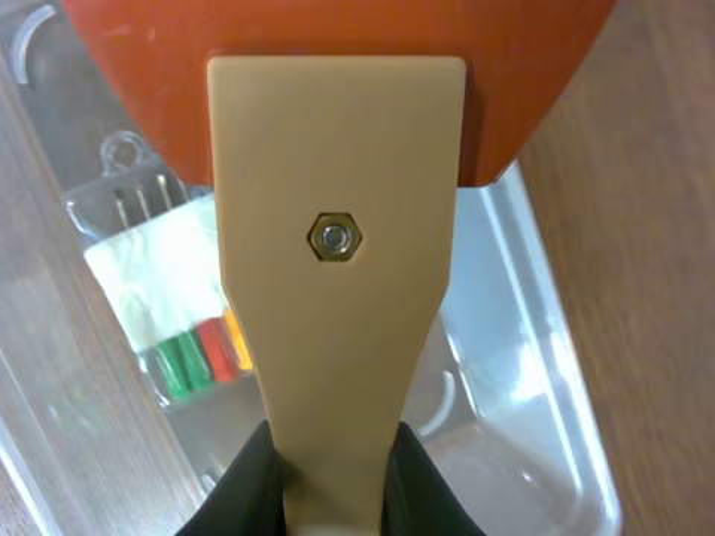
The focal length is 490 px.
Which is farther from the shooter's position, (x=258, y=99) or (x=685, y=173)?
(x=685, y=173)

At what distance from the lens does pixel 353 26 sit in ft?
0.20

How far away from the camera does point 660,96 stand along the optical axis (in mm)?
286

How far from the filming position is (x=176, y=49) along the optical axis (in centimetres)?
6.3

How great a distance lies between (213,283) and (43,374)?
0.11m

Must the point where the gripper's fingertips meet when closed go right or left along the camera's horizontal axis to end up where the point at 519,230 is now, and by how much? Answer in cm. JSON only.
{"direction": "right", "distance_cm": 9.6}

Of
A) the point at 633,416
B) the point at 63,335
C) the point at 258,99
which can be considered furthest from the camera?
the point at 633,416

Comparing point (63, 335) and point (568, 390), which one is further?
point (568, 390)

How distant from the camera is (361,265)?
2.81 inches

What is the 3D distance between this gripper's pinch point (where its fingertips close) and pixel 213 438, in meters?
0.18

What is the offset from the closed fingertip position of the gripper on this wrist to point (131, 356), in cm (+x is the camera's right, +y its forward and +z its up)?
(-11.1, 14.8, -1.1)

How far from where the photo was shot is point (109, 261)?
0.20m

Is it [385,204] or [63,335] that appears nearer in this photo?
[385,204]

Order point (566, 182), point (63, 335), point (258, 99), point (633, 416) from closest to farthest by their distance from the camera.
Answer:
point (258, 99) < point (63, 335) < point (566, 182) < point (633, 416)

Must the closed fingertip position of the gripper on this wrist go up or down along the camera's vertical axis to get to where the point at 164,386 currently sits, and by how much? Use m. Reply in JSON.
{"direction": "down", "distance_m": 0.020}

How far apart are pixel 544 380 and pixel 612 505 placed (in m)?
0.10

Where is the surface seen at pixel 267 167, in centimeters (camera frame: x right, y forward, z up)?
(-1.3, 6.6, 1.4)

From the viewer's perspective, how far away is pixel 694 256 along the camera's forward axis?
0.30 metres

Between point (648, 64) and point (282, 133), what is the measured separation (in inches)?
11.67

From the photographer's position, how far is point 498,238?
0.28 m

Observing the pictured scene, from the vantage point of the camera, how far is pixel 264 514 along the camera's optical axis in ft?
0.23

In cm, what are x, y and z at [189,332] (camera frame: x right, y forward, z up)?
(-7.6, 21.4, -2.9)

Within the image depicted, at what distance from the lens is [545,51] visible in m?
0.07

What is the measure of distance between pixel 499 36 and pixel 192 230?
173 mm

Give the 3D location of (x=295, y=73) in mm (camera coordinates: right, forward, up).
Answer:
(-8, 63, 25)

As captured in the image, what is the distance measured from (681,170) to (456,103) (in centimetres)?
29.1

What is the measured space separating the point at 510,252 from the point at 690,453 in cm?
17.8
